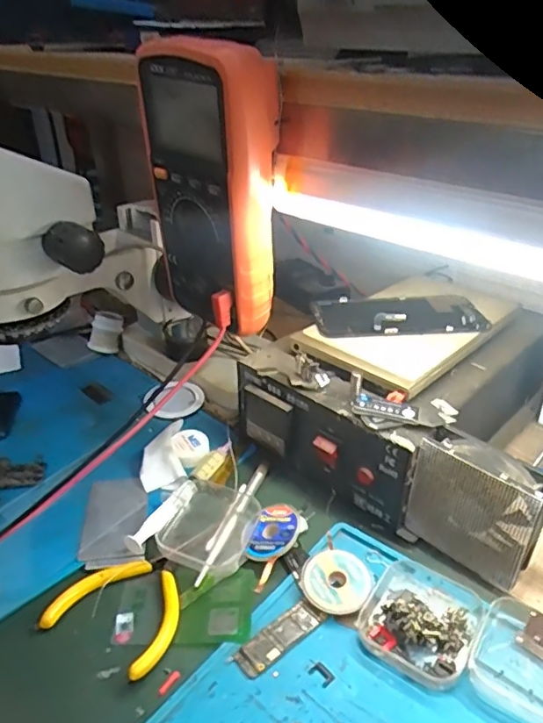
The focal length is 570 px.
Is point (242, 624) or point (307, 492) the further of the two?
point (307, 492)

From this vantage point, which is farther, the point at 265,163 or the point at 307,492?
the point at 307,492

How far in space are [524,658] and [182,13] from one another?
0.670 metres

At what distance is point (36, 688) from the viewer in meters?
0.318

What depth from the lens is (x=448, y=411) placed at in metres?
0.403

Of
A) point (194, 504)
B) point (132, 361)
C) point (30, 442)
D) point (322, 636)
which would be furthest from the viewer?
point (132, 361)

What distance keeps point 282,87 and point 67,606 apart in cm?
34.7

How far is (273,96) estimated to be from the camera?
1.081ft

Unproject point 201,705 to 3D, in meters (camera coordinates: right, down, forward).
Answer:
(-0.038, 0.187, 0.310)

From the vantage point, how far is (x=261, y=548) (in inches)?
15.44

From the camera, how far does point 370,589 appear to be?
0.359 m

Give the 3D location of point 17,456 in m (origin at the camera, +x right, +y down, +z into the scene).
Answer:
(-0.218, 0.082, 0.490)

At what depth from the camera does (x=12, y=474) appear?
46.3 cm

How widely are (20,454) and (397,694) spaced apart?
0.351m

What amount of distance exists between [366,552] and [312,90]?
0.303 m

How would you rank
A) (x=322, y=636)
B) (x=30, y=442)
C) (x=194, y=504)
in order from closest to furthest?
1. (x=322, y=636)
2. (x=194, y=504)
3. (x=30, y=442)

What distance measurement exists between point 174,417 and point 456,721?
1.058 feet

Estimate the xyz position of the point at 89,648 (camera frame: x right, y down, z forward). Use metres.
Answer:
(-0.108, 0.171, 0.339)

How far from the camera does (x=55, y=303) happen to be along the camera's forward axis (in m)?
0.437

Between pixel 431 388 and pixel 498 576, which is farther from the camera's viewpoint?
pixel 431 388

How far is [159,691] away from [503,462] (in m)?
0.241

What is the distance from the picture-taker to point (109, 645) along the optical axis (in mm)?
342

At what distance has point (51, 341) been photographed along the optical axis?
654 mm
